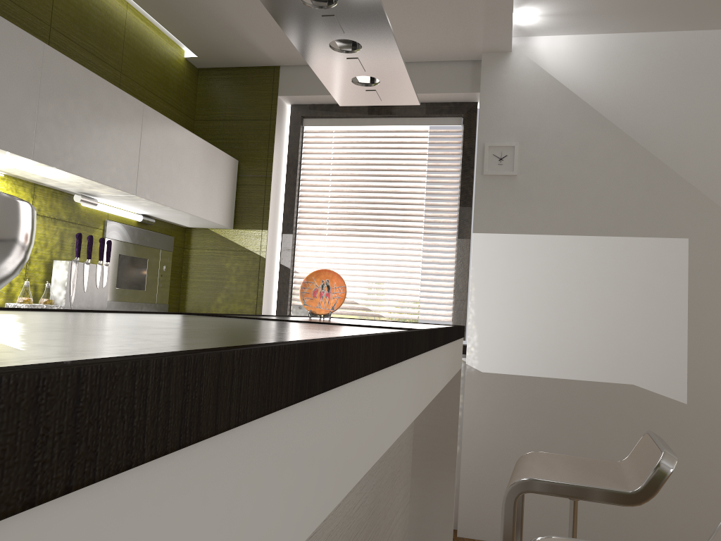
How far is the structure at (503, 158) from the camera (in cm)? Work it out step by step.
Edges: (484, 158), (518, 158)
True size ≈ 18.7 cm
Size in pixels = 518 - 484 = 34 px
Focal length ≈ 620 px
Distance = focal length · true size / size in pixels = 620 · 18.7 / 34 = 341.0 cm
